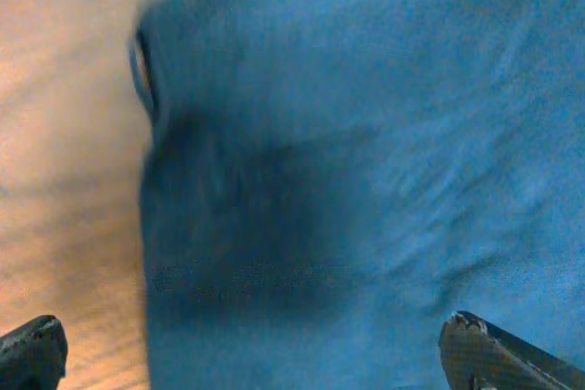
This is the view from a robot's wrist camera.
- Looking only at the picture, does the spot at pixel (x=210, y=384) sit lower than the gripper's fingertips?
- Yes.
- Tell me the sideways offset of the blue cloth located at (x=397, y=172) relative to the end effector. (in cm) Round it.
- 7 cm right, roughly.
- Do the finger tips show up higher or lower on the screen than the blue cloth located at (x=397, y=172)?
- In the image, the finger tips appear lower than the blue cloth located at (x=397, y=172).
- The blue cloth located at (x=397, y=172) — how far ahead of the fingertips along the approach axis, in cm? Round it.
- 10 cm more.
